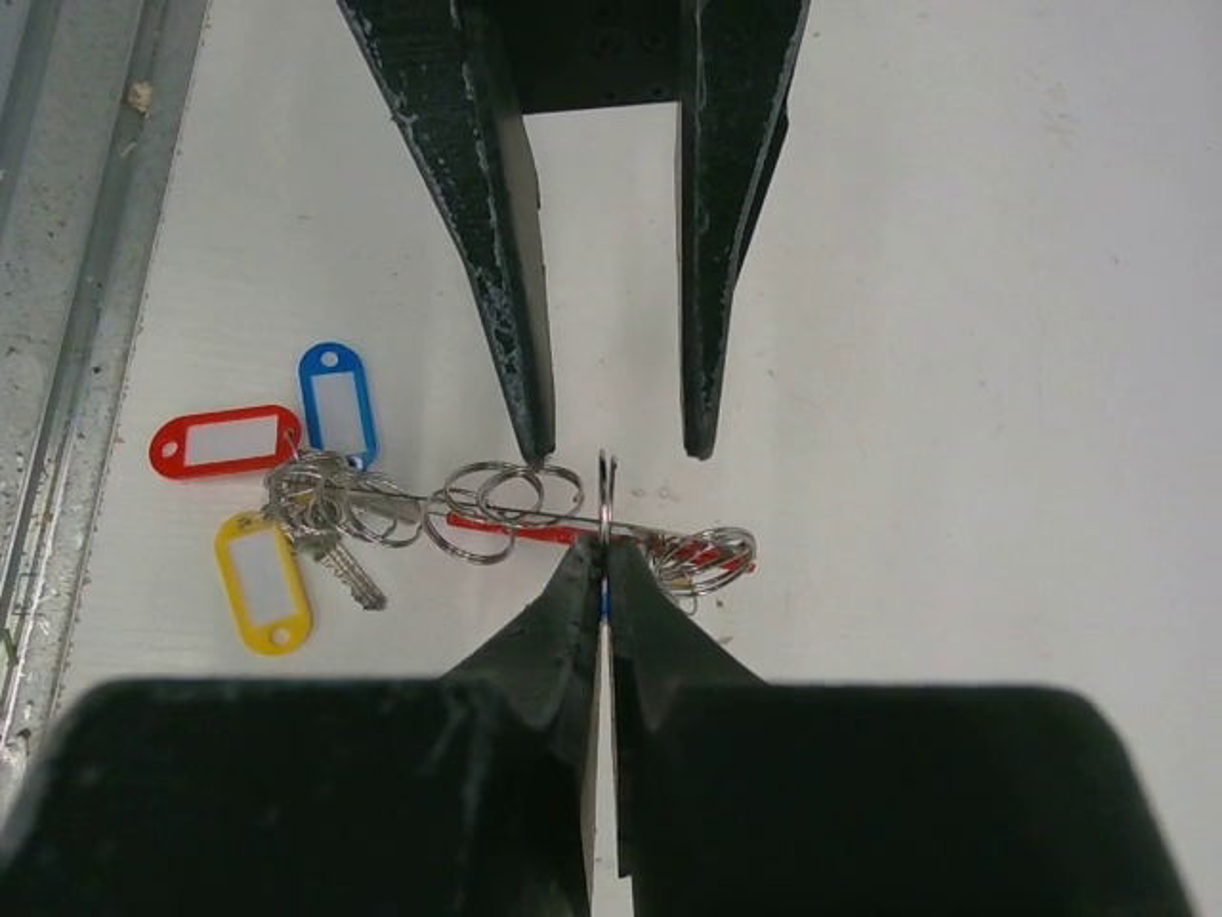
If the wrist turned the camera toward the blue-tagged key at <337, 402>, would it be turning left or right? left
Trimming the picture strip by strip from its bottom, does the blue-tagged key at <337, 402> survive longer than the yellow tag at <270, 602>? yes
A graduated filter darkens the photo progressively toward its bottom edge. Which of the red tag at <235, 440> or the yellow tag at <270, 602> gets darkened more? the yellow tag
